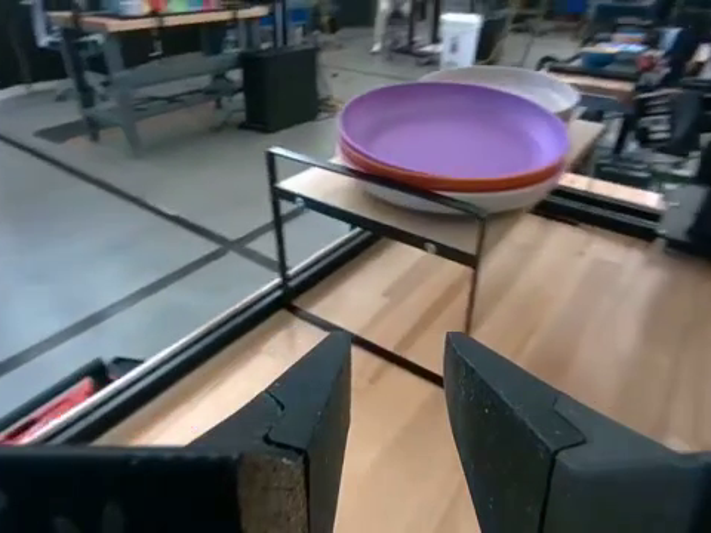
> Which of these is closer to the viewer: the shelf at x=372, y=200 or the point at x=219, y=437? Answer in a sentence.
Depth-wise, of the shelf at x=372, y=200 and the point at x=219, y=437, the nearer is the point at x=219, y=437.
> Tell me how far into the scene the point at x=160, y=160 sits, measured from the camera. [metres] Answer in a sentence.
The point at x=160, y=160 has a depth from the camera of 3.371 m.
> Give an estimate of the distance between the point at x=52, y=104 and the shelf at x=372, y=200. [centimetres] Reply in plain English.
Straight-line distance, the point at x=52, y=104 to the shelf at x=372, y=200: 524.5 cm.
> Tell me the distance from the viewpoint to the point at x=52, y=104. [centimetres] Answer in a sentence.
The range from the camera to the point at x=52, y=104 is 453.2 cm.
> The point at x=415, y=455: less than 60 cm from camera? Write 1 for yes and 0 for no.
1
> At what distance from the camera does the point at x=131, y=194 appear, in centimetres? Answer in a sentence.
The point at x=131, y=194 sits 290.4 cm from the camera.
